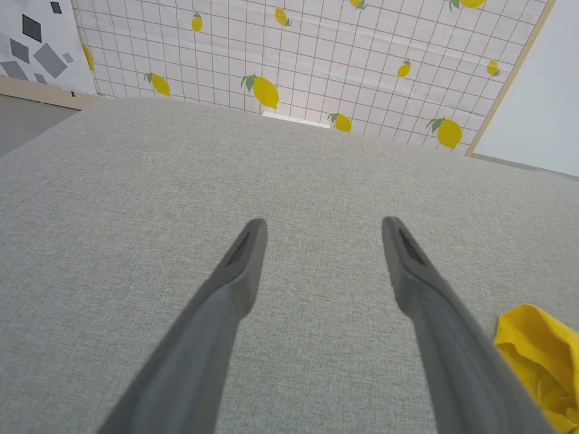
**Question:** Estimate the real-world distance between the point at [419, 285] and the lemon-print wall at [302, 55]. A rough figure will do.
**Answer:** Roughly 871 millimetres in a straight line.

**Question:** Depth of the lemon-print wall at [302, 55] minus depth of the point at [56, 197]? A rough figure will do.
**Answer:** 537 millimetres.

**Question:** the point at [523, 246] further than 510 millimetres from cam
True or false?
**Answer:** False.

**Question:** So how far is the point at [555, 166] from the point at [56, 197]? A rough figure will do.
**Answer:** Somewhere around 1488 millimetres.

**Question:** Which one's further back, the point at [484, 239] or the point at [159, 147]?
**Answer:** The more distant is the point at [159, 147].

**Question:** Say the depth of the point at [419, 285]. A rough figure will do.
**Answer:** The depth is 72 millimetres.

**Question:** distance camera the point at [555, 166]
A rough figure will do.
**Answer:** 1044 millimetres from the camera.

